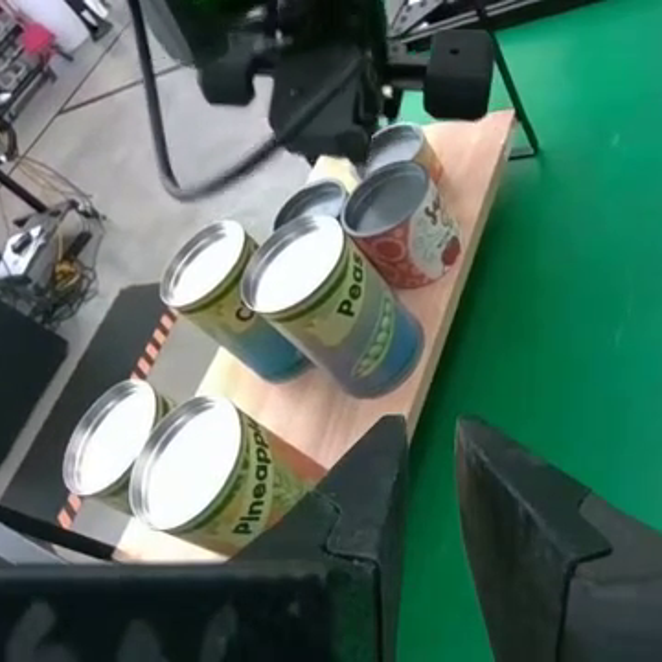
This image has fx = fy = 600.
* **the can seen at column 317, row 291 max extent:** 11.2 cm.
* **width (the can seen at column 317, row 291):** 5.8 cm.
* **viewer distance to the can seen at column 317, row 291:** 30.1 cm.
